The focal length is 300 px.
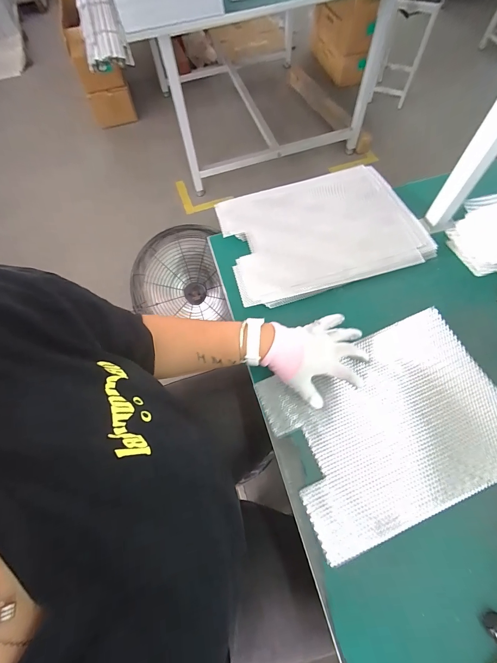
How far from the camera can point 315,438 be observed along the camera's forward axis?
0.446 meters

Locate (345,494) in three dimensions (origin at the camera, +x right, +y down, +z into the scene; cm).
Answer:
(13.2, 22.1, 41.1)

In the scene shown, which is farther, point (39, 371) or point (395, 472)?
point (395, 472)

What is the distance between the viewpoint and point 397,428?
1.457 feet

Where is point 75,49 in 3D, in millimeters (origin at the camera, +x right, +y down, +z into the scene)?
(-977, -1596, 1714)

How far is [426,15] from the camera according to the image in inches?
57.35

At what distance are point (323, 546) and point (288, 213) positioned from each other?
55.0 cm

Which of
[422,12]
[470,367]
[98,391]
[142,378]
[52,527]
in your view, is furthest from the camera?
[422,12]

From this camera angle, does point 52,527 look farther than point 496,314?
No

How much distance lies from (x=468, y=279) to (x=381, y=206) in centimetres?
21.0

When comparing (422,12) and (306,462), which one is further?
(422,12)

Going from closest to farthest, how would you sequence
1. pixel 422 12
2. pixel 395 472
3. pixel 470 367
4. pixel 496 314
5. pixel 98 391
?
pixel 98 391 < pixel 395 472 < pixel 470 367 < pixel 496 314 < pixel 422 12

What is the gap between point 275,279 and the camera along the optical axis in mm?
542

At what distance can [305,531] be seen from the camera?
0.400 m

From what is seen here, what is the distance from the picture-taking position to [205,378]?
2.210 feet

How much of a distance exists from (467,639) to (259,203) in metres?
0.708

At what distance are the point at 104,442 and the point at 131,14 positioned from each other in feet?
4.399

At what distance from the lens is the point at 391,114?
1857 millimetres

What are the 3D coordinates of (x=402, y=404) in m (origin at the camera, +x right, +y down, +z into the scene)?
(0.232, 0.111, 0.458)

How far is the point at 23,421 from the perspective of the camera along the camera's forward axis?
0.196m

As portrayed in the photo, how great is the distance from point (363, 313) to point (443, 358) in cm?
15.2

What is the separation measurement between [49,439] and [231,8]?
1421 mm

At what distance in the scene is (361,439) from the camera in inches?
17.40
